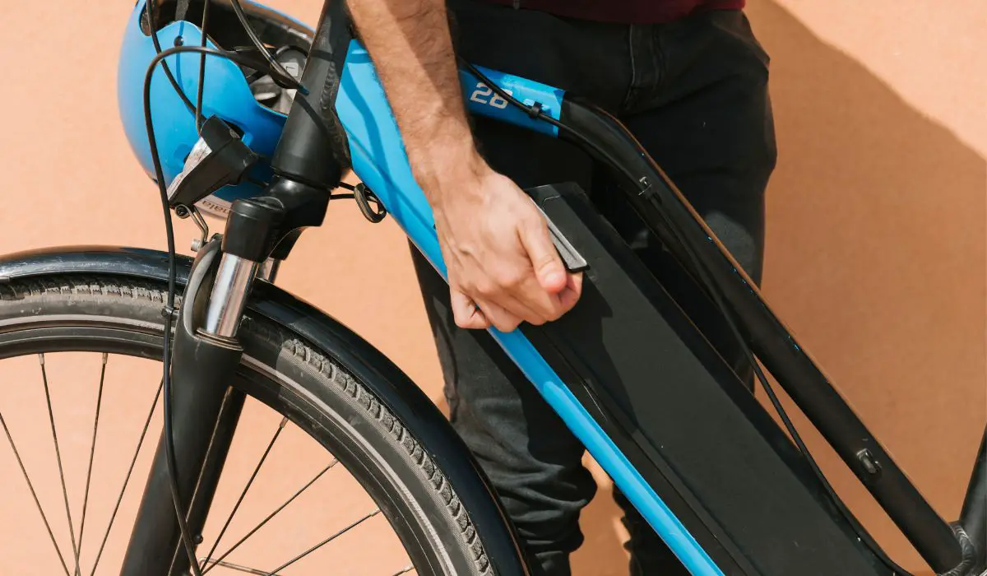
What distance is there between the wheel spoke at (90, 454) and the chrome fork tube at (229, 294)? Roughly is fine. About 224 millimeters.
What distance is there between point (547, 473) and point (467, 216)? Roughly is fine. About 272 millimeters.
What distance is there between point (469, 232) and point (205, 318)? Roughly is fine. About 204 millimeters.
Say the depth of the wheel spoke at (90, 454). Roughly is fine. Close to 859 millimeters.
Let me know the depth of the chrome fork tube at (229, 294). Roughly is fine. The depth is 751 millimeters.
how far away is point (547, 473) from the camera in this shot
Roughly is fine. Approximately 887 millimeters.
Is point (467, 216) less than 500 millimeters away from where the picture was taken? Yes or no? no
